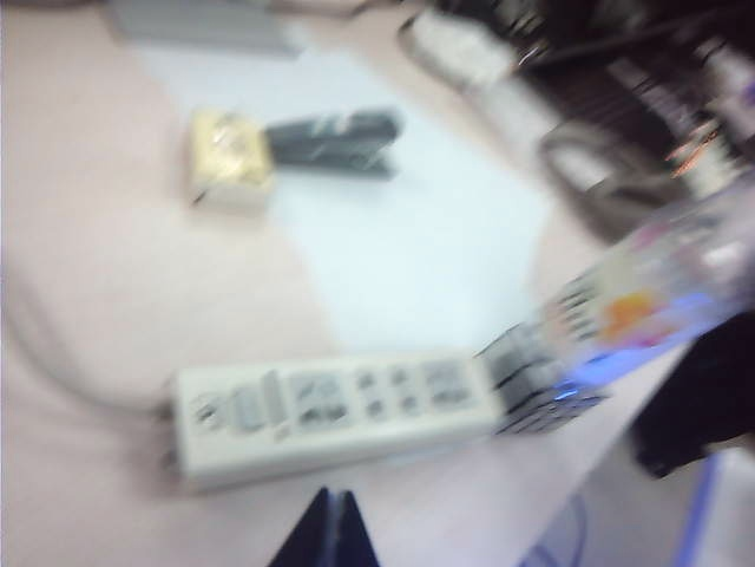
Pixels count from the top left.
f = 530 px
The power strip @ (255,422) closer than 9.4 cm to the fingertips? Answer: No
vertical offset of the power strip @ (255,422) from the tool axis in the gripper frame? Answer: Down by 11.2 cm
